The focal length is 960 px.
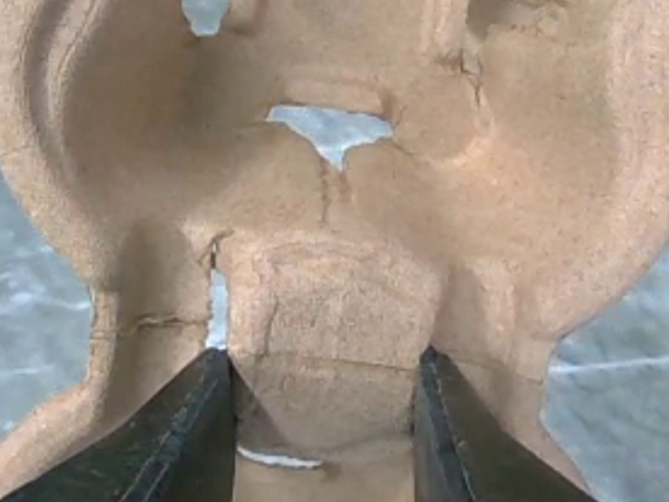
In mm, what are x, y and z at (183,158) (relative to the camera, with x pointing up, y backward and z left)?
(14, -150, 24)

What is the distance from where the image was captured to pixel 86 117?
0.439 feet

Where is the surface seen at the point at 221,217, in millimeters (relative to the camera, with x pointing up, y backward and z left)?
(5, -143, 17)

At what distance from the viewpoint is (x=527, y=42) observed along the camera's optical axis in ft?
0.49

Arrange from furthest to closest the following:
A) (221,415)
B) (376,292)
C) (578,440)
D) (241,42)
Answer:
(578,440) > (241,42) > (376,292) > (221,415)

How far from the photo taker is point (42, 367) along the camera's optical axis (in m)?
0.44

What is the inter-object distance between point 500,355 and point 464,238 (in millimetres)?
19

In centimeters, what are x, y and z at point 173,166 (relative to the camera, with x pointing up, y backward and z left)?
(1.3, -14.7, 2.5)

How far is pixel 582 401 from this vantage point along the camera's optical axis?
0.39 meters

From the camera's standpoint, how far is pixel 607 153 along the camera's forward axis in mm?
138

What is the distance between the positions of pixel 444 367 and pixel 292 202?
0.03 m

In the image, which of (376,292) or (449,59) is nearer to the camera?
(376,292)

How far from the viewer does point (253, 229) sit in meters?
0.14

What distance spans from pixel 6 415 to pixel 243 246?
347 millimetres

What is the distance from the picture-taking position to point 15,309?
443mm

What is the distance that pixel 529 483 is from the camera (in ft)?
0.30

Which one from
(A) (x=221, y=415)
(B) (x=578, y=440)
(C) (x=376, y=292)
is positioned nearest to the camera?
(A) (x=221, y=415)

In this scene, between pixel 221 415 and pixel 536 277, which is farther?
pixel 536 277

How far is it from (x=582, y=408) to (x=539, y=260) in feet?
0.88

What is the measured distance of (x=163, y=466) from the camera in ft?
0.32

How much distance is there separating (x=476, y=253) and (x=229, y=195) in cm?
3.9
